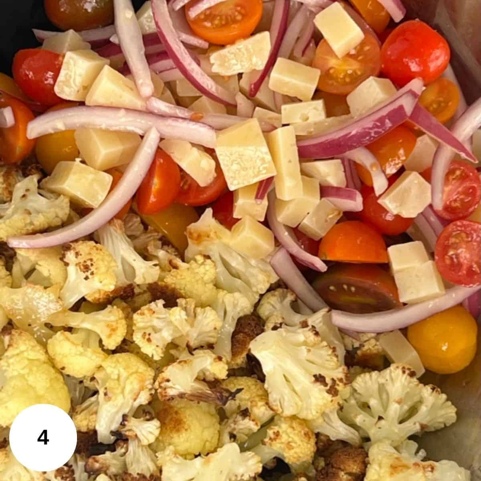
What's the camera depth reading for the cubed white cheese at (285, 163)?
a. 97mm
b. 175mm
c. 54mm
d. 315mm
d
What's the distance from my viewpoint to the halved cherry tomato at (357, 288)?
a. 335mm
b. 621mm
a
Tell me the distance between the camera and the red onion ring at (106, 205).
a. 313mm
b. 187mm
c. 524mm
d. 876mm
a
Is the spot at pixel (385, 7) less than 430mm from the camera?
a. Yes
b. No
a
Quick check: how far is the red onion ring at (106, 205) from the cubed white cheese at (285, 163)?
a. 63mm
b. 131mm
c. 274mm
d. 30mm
a
